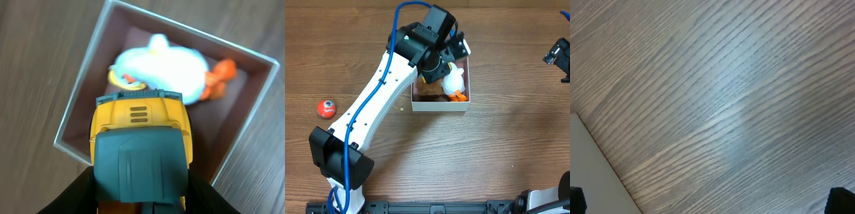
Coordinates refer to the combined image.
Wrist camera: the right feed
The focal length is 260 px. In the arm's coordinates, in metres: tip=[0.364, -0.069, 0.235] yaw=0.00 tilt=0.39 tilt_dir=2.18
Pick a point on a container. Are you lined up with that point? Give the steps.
Container: at (602, 173)
Spot straight below the gripper: (745, 115)
Error right in the image ~ -0.200 m
Error up in the image ~ -0.088 m
Image right, in the arm's axes = (cos(yaw), sin(yaw)) = (cos(0.00), sin(0.00)) = (1.000, 0.000)
Image up, in the arm's axes = (-sin(yaw), cos(yaw)) = (0.000, 1.000)
Move = error right * image right + error up * image up = -0.200 * (1.000, 0.000) + (-0.088) * (0.000, 1.000) = (-0.200, -0.088) m
Target = tip + move = (0.364, -0.069) + (-0.200, -0.088) = (0.164, -0.157) m
Distance to move = sqrt((-0.200)**2 + (-0.088)**2) = 0.219 m
Lined up (within 0.02 m)? 0.219 >= 0.02, so no
